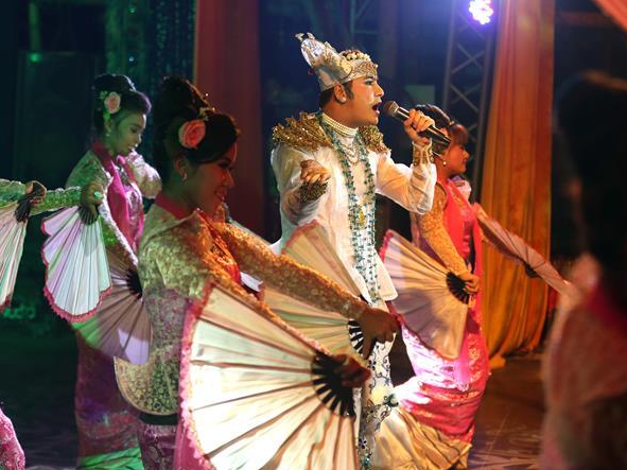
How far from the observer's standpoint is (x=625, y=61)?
31.8ft

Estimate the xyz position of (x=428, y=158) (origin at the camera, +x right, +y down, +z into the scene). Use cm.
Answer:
(49, -33, 453)

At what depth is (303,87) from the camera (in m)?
8.86

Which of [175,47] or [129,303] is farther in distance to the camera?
[175,47]

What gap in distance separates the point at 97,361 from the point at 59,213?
2.41ft

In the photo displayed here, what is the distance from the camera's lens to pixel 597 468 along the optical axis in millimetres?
1580

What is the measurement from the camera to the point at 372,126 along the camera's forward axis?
4.43 metres

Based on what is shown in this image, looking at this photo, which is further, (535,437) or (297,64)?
(297,64)

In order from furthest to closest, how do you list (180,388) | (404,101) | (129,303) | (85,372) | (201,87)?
(404,101) → (201,87) → (85,372) → (129,303) → (180,388)

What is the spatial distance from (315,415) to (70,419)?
3876mm

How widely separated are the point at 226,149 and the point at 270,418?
758mm

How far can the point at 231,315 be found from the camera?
2.45m

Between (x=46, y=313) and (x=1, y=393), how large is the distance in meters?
2.41

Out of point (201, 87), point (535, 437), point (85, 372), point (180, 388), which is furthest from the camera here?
point (201, 87)

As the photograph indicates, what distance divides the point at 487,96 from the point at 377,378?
450cm

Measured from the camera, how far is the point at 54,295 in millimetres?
4316

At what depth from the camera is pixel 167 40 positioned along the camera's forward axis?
740cm

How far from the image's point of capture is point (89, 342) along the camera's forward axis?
4469 mm

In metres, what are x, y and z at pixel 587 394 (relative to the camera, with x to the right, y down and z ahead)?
(0.41, 0.24, 1.57)

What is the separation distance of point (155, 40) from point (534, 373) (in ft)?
12.0

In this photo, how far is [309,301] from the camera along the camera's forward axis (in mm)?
2848

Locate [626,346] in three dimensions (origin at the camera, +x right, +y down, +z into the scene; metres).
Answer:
(0.47, 0.17, 1.56)

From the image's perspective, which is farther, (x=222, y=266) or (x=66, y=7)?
(x=66, y=7)
